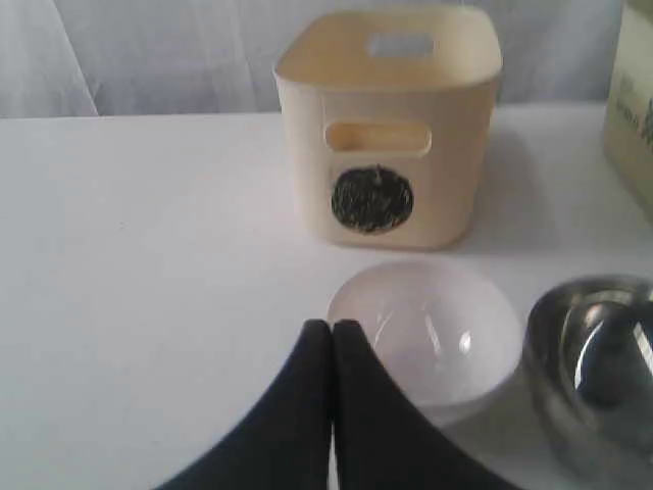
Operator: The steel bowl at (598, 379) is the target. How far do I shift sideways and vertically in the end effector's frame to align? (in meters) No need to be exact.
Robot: The gripper should go 0.14 m right and 0.10 m down.
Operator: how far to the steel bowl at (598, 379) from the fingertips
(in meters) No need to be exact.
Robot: About 0.21 m.
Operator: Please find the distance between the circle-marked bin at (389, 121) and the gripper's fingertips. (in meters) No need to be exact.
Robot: About 0.27 m straight-line.
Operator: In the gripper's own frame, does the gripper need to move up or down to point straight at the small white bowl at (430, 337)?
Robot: Go down.
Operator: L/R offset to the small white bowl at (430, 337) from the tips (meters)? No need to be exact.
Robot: Should be 0.07 m right.
